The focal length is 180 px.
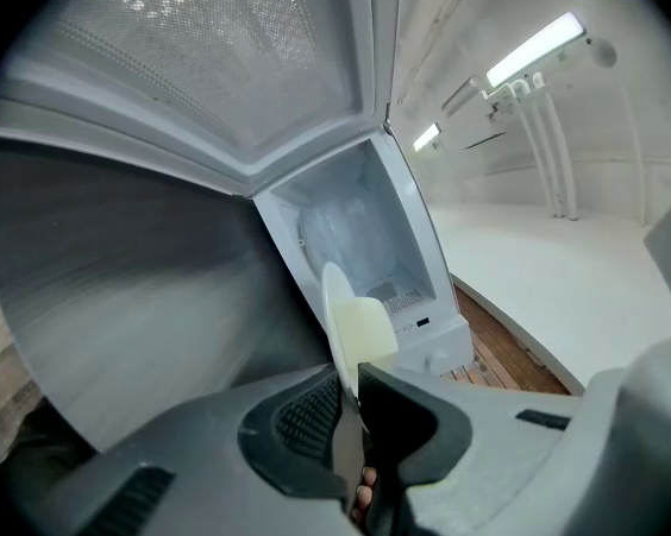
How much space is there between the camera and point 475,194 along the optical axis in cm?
264.7

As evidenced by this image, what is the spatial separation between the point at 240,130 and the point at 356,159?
21.6 cm

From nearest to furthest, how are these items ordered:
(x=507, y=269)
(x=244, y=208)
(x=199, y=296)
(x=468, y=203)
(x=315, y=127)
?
(x=199, y=296) → (x=315, y=127) → (x=244, y=208) → (x=507, y=269) → (x=468, y=203)

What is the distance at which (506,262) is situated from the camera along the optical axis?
39.26 inches

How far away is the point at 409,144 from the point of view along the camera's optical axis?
4108 mm

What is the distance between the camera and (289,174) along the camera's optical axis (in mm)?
261

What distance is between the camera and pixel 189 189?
0.584ft

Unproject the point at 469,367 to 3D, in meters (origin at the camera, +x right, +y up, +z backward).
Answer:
(0.654, -0.490, -0.678)

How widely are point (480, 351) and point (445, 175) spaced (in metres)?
4.013

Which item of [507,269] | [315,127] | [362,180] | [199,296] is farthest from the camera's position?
[507,269]

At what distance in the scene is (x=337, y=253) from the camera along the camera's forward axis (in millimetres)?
540

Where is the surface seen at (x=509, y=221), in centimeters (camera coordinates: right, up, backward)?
(191.2, 53.9, -146.5)

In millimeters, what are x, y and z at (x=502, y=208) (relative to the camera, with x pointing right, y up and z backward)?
(2303, 860, -1868)

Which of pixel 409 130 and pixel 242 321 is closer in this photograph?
pixel 242 321

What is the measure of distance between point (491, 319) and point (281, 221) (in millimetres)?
1206

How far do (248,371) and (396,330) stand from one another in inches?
9.80

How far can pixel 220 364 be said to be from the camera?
134 millimetres

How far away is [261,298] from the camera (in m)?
0.234

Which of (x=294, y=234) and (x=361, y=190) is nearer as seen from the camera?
(x=294, y=234)

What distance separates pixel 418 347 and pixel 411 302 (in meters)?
0.084

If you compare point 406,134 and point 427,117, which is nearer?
point 427,117

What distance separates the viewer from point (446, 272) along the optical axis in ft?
0.877

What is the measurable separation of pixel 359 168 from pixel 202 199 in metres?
0.316
